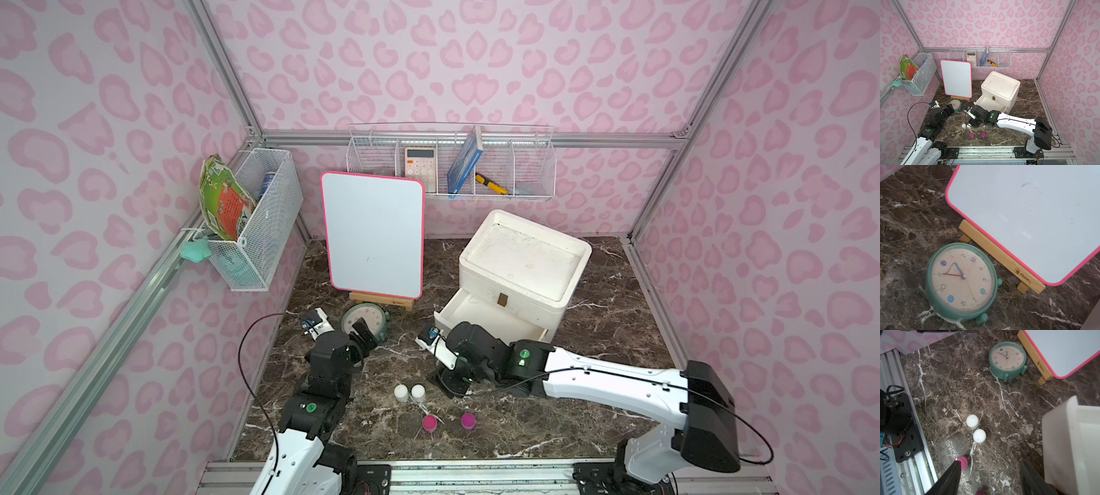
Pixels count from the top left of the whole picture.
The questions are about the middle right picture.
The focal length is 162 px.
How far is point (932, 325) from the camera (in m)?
0.250
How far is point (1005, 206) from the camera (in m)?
0.273
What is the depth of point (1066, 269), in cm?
27.8
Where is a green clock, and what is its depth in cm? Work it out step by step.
Location: (961, 280)
Edge pixels: (927, 269), (995, 297)
Apparent size = √((995 − 927)² + (297 − 269)²) = 74 px
Physical size ≈ 11.8 cm
Distance from the camera = focal length × physical size / apparent size = 162 × 11.8 / 74 = 25.8 cm
